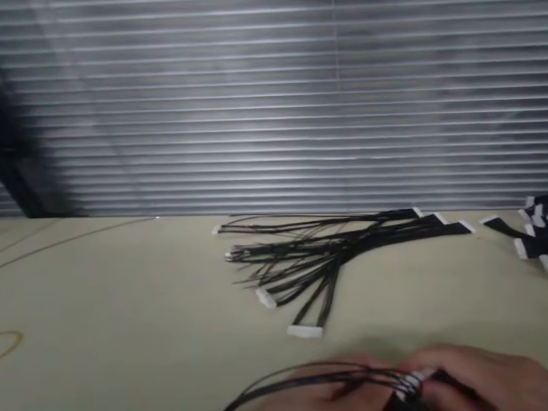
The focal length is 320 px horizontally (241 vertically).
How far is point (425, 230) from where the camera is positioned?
0.432 m

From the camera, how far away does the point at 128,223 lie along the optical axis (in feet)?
1.910

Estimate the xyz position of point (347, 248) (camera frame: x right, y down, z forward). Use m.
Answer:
(0.101, 0.075, 0.422)

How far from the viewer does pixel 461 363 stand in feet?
0.615

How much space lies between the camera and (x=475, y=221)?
0.437 metres

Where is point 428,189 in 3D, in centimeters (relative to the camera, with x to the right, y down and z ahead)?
(27.0, -3.5, 51.6)

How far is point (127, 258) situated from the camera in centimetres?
47.2

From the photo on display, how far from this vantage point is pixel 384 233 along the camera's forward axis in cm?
44.4

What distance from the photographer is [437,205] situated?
488 millimetres

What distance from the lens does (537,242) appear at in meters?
0.340

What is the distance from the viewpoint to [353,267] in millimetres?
383
